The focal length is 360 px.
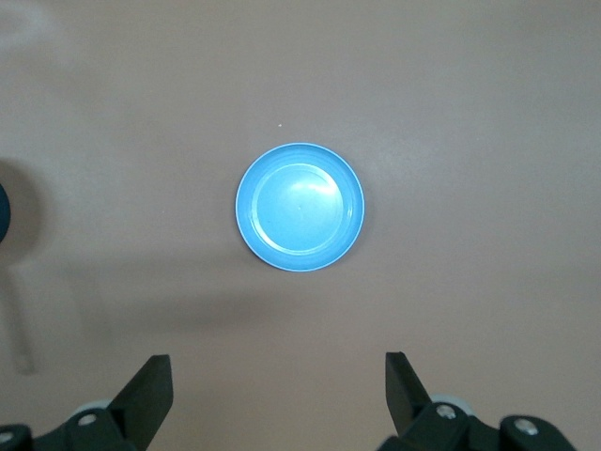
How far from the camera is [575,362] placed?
601 mm

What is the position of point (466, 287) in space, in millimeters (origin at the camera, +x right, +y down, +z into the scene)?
(267, 98, 592)

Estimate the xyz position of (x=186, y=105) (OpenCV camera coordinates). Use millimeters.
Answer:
(-183, -190, 568)

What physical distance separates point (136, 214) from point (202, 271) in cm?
13.8

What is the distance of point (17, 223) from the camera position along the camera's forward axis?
582 millimetres

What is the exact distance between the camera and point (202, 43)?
1.838 ft

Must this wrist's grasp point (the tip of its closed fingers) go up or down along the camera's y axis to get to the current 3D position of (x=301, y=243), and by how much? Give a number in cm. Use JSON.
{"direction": "up", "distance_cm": 3.3}

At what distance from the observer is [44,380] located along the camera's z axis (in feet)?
1.968

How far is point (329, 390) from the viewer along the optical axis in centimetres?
60.5

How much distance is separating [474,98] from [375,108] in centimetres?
15.8

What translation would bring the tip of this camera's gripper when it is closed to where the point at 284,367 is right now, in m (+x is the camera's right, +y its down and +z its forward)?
(-0.020, 0.174, 0.438)

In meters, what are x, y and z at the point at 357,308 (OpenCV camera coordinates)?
(0.089, 0.133, 0.594)

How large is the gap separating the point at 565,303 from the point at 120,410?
69.1 cm

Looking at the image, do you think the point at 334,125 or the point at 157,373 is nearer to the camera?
the point at 157,373

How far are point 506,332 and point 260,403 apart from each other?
16.79 inches

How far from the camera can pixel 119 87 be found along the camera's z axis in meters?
0.565

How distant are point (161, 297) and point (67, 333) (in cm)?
17.1

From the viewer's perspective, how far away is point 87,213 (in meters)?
0.581

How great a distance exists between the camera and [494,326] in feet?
1.958

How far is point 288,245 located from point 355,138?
0.199 meters

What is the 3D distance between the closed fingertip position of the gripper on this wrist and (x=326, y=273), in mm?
429

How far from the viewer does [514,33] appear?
0.562 meters

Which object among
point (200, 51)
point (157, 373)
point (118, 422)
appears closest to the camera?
point (118, 422)

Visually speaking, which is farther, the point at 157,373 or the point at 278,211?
the point at 278,211

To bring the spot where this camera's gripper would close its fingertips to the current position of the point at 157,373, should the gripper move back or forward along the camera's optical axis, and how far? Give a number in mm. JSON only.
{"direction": "back", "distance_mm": 30}

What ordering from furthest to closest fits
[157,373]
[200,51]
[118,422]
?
[200,51]
[157,373]
[118,422]
